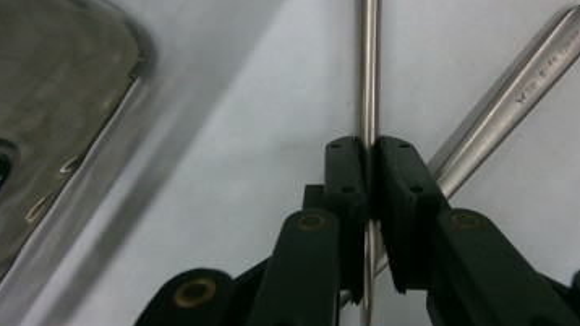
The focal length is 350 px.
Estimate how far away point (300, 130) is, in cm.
11.3
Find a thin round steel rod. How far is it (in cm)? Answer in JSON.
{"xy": [368, 44], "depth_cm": 11.0}
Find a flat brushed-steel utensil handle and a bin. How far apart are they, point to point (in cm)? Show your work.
Flat brushed-steel utensil handle: at (514, 93), depth ≈ 11.3 cm
Bin: at (60, 109), depth ≈ 8.2 cm
Difference across the image ≈ 12.2 cm
Depth difference = 11.3 − 8.2 = 3.1 cm
Total distance = √(difference across the image² + depth difference²) = √(12.2² + 3.1²) = 12.6 cm
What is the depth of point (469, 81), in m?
0.114
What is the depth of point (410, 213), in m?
0.071
